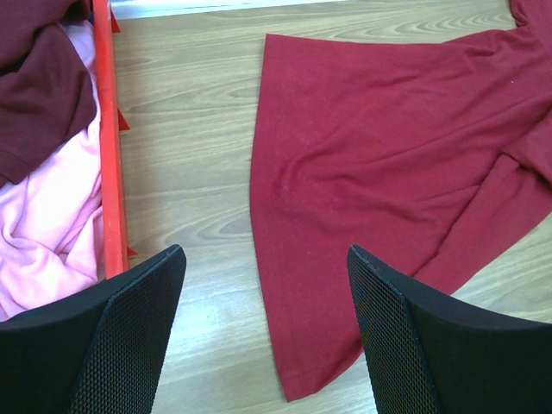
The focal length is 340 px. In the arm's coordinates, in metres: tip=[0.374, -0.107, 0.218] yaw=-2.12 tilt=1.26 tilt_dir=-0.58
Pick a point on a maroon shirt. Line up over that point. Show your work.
Maroon shirt: pixel (47, 98)
Where the gripper would land: (254, 306)
Gap right in the picture: about -0.176 m
Gap up in the picture: about 0.150 m
Picture right, in the arm's axes = (cos(yaw), sin(yaw)) = (cos(-2.12), sin(-2.12)) = (-0.522, -0.853)
Picture up, in the arm's axes = (-sin(yaw), cos(yaw)) = (0.853, -0.522)
Move = gap right * picture right + gap up * picture up = -0.176 * (-0.522, -0.853) + 0.150 * (0.853, -0.522) = (0.220, 0.072) m
Goal = tip + move = (0.374, -0.107) + (0.220, 0.072) = (0.594, -0.035) m
Distance to move = sqrt(0.220^2 + 0.072^2) = 0.231 m
Already lined up (within 0.02 m)? 0.231 >= 0.02, so no
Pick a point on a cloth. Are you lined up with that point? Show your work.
Cloth: pixel (405, 151)
Where the gripper would land: (254, 306)
Gap right in the picture: about 0.176 m
Gap up in the picture: about 0.178 m
Picture right, in the arm's axes = (cos(yaw), sin(yaw)) = (cos(-2.12), sin(-2.12)) = (-0.522, -0.853)
Picture up, in the arm's axes = (-sin(yaw), cos(yaw)) = (0.853, -0.522)
Move = gap right * picture right + gap up * picture up = 0.176 * (-0.522, -0.853) + 0.178 * (0.853, -0.522) = (0.060, -0.243) m
Goal = tip + move = (0.374, -0.107) + (0.060, -0.243) = (0.434, -0.350) m
Distance to move = sqrt(0.060^2 + (-0.243)^2) = 0.250 m
Lined up (within 0.02 m)? 0.250 >= 0.02, so no
